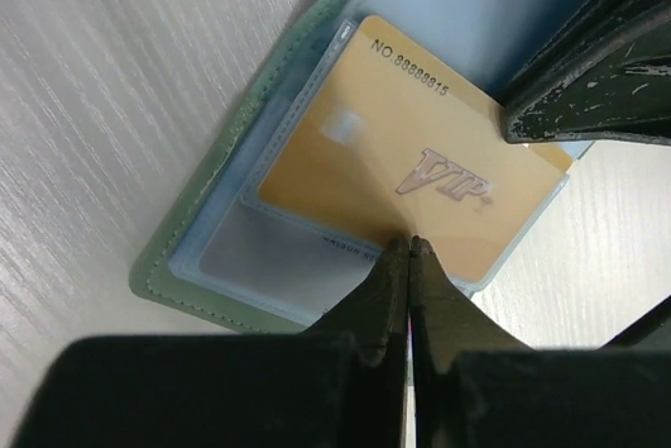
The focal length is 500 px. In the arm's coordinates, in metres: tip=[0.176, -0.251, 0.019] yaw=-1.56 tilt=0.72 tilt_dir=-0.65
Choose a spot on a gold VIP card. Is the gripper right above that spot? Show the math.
Gold VIP card: at (402, 187)
Going straight down, the gripper lands at: (396, 240)
Error right in the image ≈ -0.003 m
Error up in the image ≈ 0.021 m
Image right, in the arm's axes = (cos(yaw), sin(yaw)) = (cos(-1.56), sin(-1.56)) = (0.011, -1.000)
Image up, in the arm's axes = (-sin(yaw), cos(yaw)) = (1.000, 0.011)
Move = error right × image right + error up × image up = -0.003 × (0.011, -1.000) + 0.021 × (1.000, 0.011) = (0.021, 0.003) m
New position = tip + move = (0.176, -0.251) + (0.021, 0.003) = (0.197, -0.248) m
Length of the move = √(0.021² + 0.003²) = 0.021 m
Lined up (within 0.02 m)? 0.021 ≥ 0.02, so no
